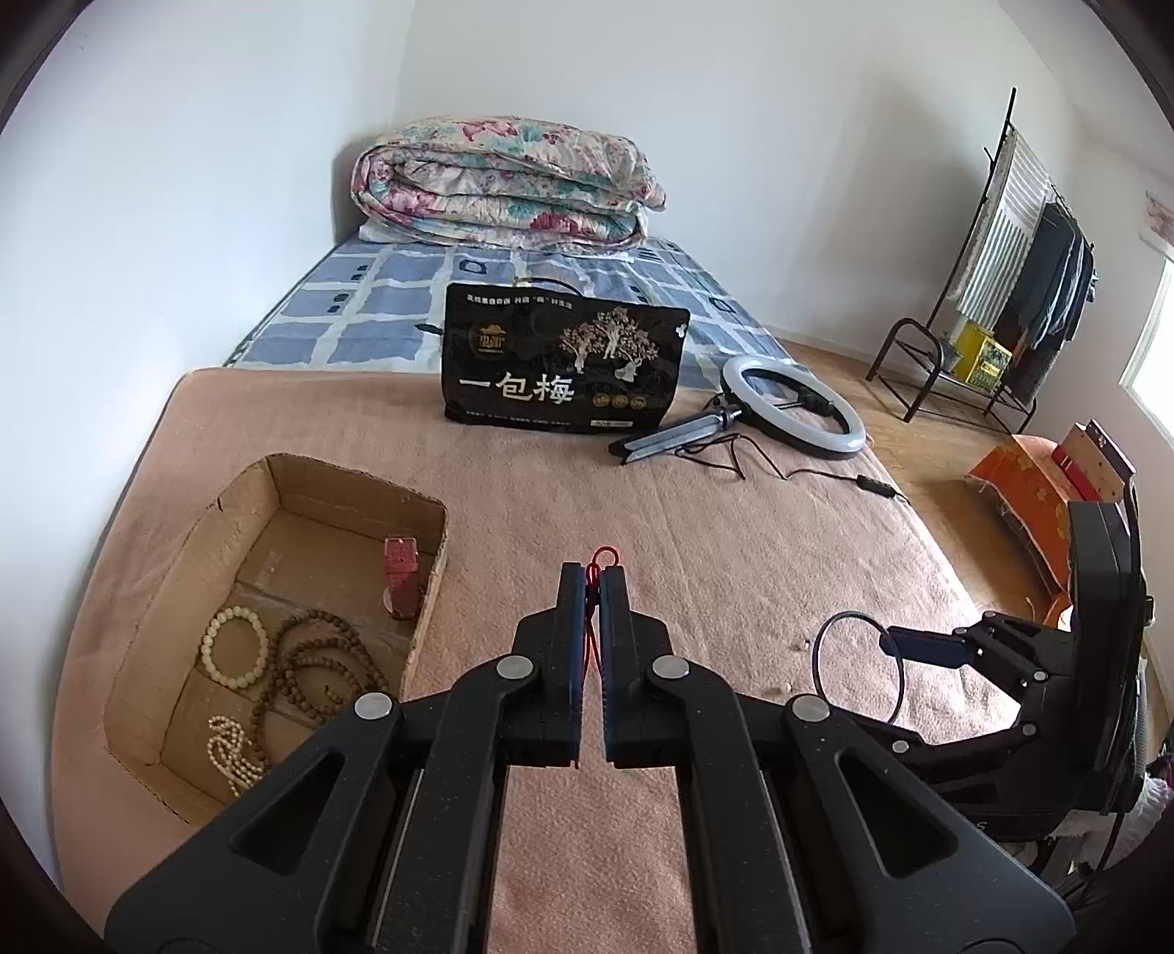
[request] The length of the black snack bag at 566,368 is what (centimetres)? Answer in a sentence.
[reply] Physically, the black snack bag at 566,368 is about 23.8 centimetres in length.
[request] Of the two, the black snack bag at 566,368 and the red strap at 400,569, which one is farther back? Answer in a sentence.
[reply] In this photo, of the black snack bag at 566,368 and the red strap at 400,569, the more distant one is the black snack bag.
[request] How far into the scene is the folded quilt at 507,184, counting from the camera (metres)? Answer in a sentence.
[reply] From where the picture was taken, the folded quilt at 507,184 is about 0.889 metres away.
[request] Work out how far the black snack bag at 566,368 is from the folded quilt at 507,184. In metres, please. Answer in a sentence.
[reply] The black snack bag at 566,368 and the folded quilt at 507,184 sit about 0.725 metres from each other.
